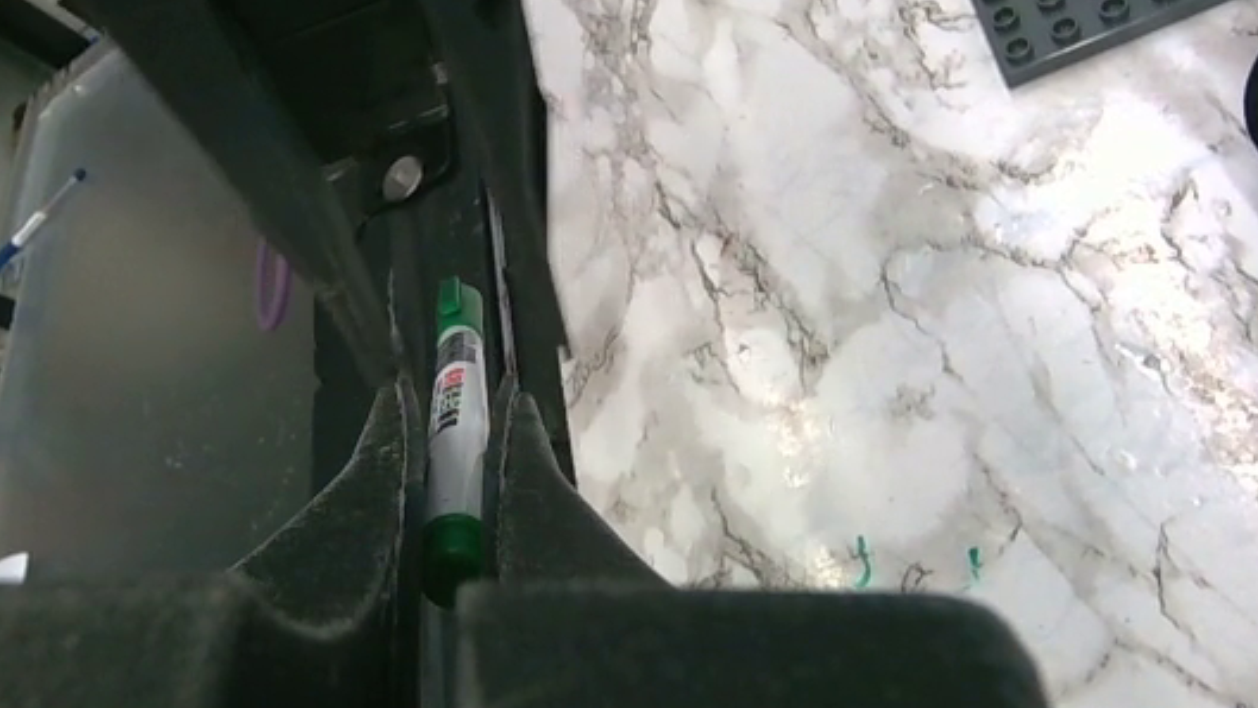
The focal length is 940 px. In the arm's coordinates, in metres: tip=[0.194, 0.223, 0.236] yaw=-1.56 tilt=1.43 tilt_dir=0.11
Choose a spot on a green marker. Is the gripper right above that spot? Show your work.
Green marker: pixel (460, 402)
Spot straight below the gripper: (887, 622)
Offset right in the image ≈ 0.007 m (measured parallel to the ground, though from here the point appears left of the landing spot)
Offset up in the image ≈ -0.004 m
Image right, in the arm's axes = (cos(yaw), sin(yaw)) = (cos(-1.56), sin(-1.56)) = (0.011, -1.000)
Image up, in the arm's axes = (-sin(yaw), cos(yaw)) = (1.000, 0.011)
Move = offset right * image right + offset up * image up = 0.007 * (0.011, -1.000) + (-0.004) * (1.000, 0.011) = (-0.004, -0.007) m
Goal = tip + move = (0.194, 0.223) + (-0.004, -0.007) = (0.190, 0.216) m
Length of the move = sqrt((-0.004)^2 + (-0.007)^2) = 0.008 m
Lined up (within 0.02 m)? 0.008 < 0.02, so yes
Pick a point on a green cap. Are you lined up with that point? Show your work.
Green cap: pixel (464, 557)
Spot straight below the gripper: (887, 622)
Offset right in the image ≈ 0.026 m (measured parallel to the ground, though from here the point appears left of the landing spot)
Offset up in the image ≈ -0.033 m (measured parallel to the ground, though from here the point appears above the landing spot)
Image right, in the arm's axes = (cos(yaw), sin(yaw)) = (cos(-1.56), sin(-1.56)) = (0.011, -1.000)
Image up, in the arm's axes = (-sin(yaw), cos(yaw)) = (1.000, 0.011)
Move = offset right * image right + offset up * image up = 0.026 * (0.011, -1.000) + (-0.033) * (1.000, 0.011) = (-0.033, -0.026) m
Goal = tip + move = (0.194, 0.223) + (-0.033, -0.026) = (0.161, 0.197) m
Length of the move = sqrt((-0.033)^2 + (-0.026)^2) = 0.042 m
Lined up (within 0.02 m)? 0.042 >= 0.02, so no
